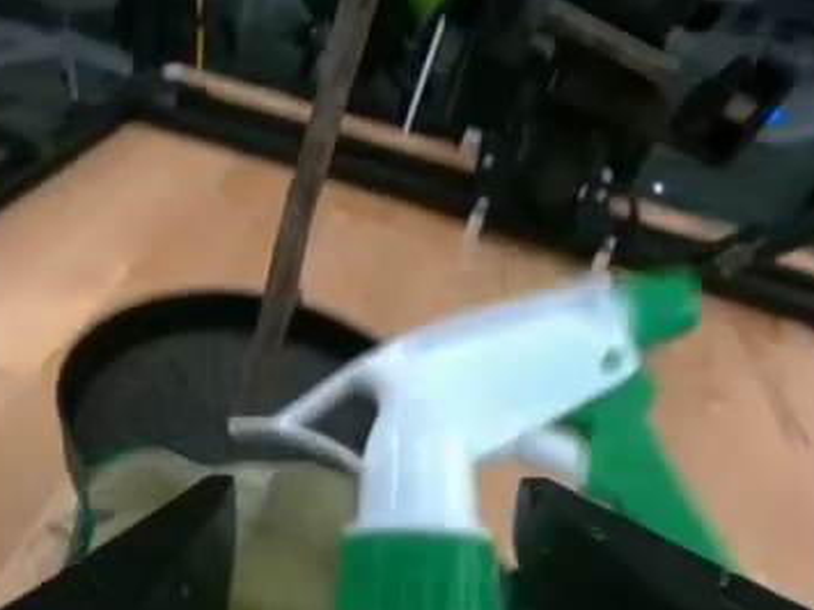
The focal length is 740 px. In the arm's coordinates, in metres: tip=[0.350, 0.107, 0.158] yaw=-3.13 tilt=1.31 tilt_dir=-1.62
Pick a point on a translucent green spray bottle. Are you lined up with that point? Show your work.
Translucent green spray bottle: at (484, 395)
Where the gripper would land if lowered vertically: (337, 601)
Offset right in the image ≈ 0.024 m
Offset up in the image ≈ 0.035 m
Image right, in the arm's axes = (cos(yaw), sin(yaw)) = (cos(-3.13), sin(-3.13)) = (-1.000, -0.012)
Image up, in the arm's axes = (-sin(yaw), cos(yaw)) = (0.012, -1.000)
Move = offset right × image right + offset up × image up = 0.024 × (-1.000, -0.012) + 0.035 × (0.012, -1.000) = (-0.024, -0.035) m
Goal = tip + move = (0.350, 0.107) + (-0.024, -0.035) = (0.326, 0.072) m
Length of the move = √((-0.024)² + (-0.035)²) = 0.042 m
Lined up (within 0.02 m)? 0.042 ≥ 0.02, so no
